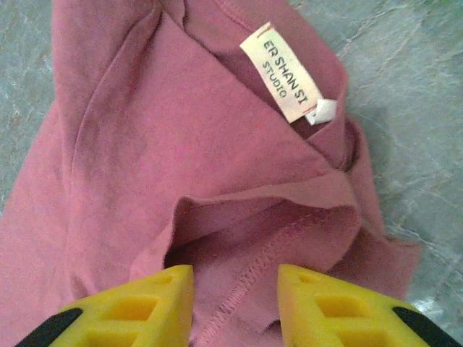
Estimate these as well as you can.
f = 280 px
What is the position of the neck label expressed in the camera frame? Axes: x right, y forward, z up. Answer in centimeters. (2.1, 11.9, 4.2)
